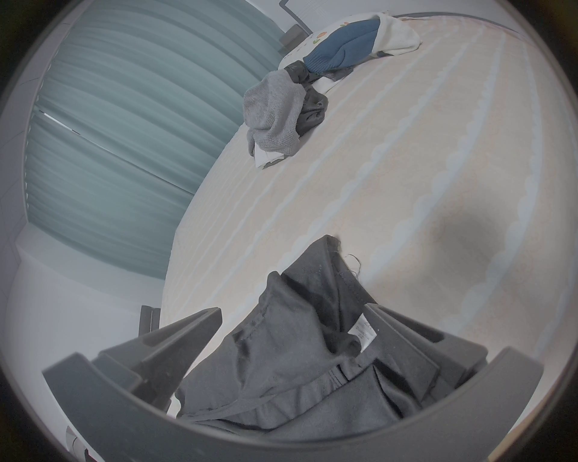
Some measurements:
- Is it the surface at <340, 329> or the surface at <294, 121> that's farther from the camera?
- the surface at <294, 121>
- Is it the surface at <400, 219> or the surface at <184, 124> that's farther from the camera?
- the surface at <184, 124>
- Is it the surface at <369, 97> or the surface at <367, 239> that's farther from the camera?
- the surface at <369, 97>
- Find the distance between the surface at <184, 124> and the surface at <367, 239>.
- 160.1 centimetres
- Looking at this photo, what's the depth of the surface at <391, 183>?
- 13.5 centimetres
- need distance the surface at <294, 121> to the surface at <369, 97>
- 13.9 centimetres
